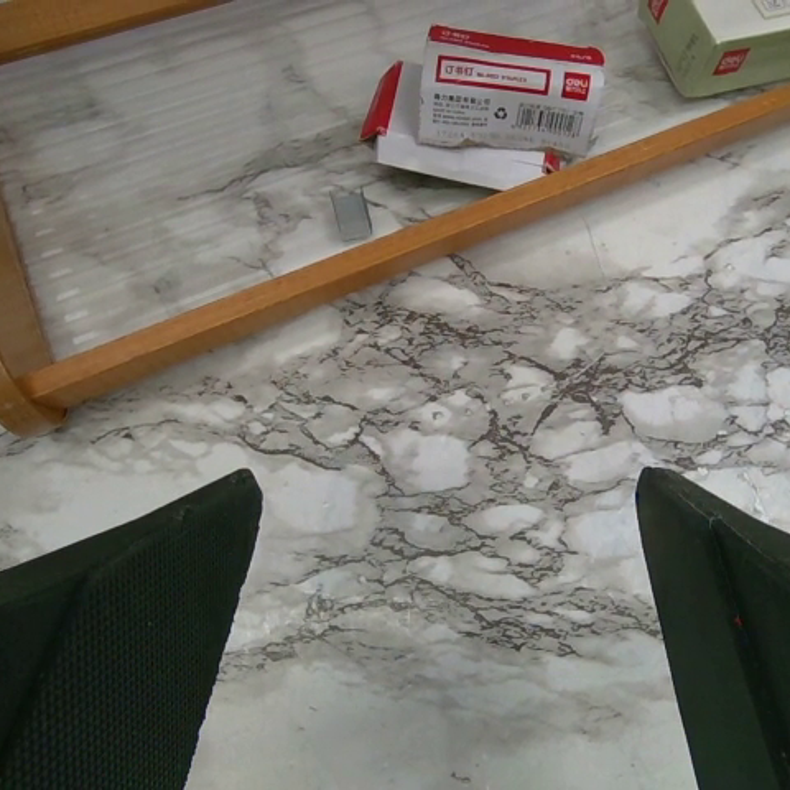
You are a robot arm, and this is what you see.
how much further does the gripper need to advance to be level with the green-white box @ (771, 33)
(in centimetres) Around 20.5 centimetres forward.
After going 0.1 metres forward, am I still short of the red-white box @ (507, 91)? yes
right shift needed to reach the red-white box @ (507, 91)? yes
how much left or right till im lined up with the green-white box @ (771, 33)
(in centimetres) About 13.0 centimetres right.
